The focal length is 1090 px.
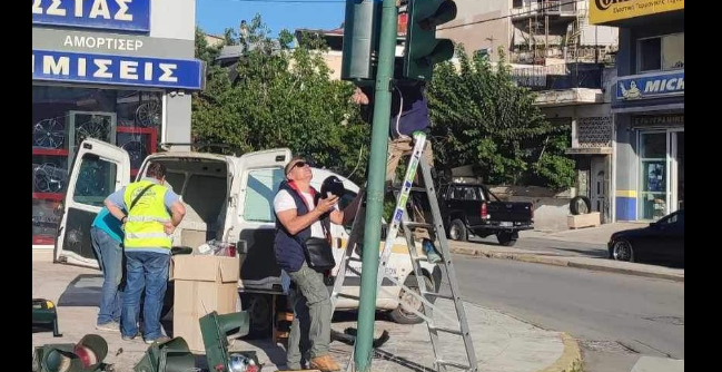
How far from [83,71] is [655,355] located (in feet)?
39.8

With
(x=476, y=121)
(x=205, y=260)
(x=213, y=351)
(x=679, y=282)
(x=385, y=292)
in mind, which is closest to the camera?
(x=213, y=351)

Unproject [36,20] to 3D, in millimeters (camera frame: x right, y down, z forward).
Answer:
(-5815, -2956, 19384)

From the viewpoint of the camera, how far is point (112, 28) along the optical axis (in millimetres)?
19653

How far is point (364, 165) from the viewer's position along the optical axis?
25623mm

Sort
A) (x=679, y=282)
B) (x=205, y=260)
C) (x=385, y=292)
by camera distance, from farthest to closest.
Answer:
(x=679, y=282) → (x=385, y=292) → (x=205, y=260)

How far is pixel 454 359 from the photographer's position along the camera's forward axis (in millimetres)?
9955

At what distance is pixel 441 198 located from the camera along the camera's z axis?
30.0 metres

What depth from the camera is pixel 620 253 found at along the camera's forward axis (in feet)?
76.8

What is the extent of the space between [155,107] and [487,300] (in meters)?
7.81

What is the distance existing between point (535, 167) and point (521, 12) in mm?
19518

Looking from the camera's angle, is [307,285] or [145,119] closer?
[307,285]

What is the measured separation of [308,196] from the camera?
340 inches

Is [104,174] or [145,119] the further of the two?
[145,119]

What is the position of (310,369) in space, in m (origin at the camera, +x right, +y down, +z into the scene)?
(-0.36, 1.32, 7.90)

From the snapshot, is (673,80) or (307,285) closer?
(307,285)

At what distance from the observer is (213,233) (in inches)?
497

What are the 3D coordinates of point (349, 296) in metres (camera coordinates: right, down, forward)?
(-0.11, 1.10, 10.87)

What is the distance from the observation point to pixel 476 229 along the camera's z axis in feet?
98.5

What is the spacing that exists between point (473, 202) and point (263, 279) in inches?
785

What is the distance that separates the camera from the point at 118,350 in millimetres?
9470

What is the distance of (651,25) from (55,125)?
2312 centimetres

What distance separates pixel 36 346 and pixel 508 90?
3279 centimetres
